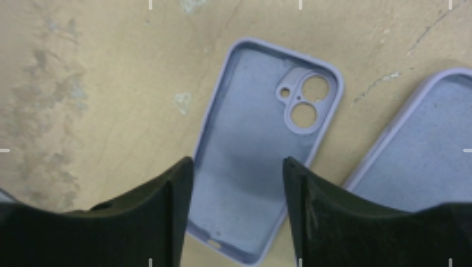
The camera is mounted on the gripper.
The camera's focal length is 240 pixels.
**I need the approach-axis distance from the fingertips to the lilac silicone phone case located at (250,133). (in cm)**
Moving straight along its axis, the tool tip reaches the level of the lilac silicone phone case located at (250,133) after 2.6cm.

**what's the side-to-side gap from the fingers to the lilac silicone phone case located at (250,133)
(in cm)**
Laterally, the lilac silicone phone case located at (250,133) lies away from the gripper tips by 0.8cm to the right.

